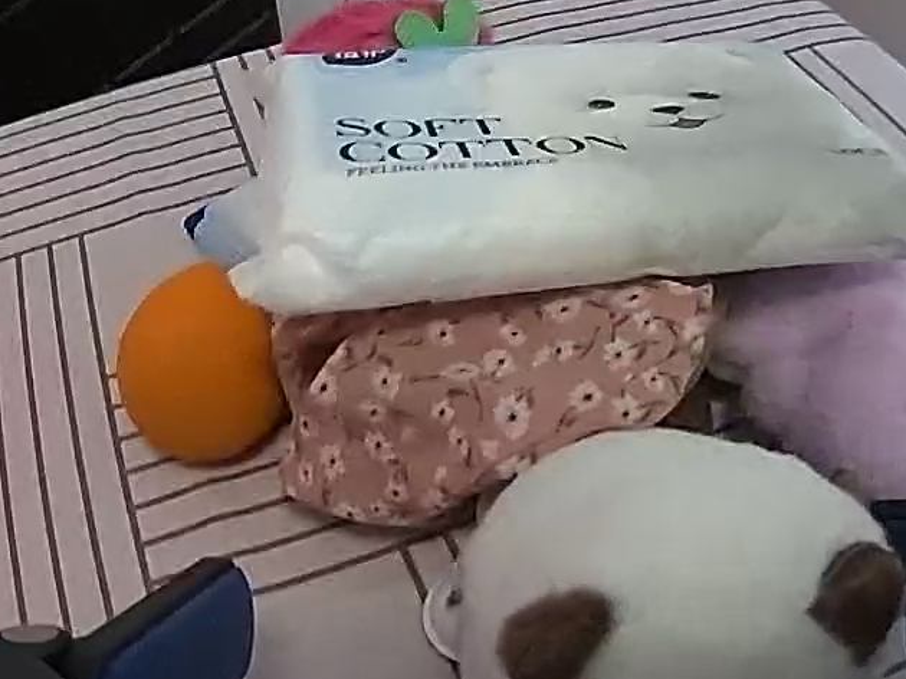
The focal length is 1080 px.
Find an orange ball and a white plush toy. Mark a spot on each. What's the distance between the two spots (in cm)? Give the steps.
Orange ball: at (200, 386), depth ~ 21.8 cm
White plush toy: at (679, 613), depth ~ 13.4 cm
Gap in the image plane ~ 9.6 cm
Depth gap = 21.8 - 13.4 = 8.4 cm
Straight-line distance = sqrt(gap in the image plane**2 + depth gap**2) = sqrt(9.6**2 + 8.4**2) = 12.8 cm
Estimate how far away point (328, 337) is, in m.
0.22
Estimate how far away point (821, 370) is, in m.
0.22
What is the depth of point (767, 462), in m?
0.15
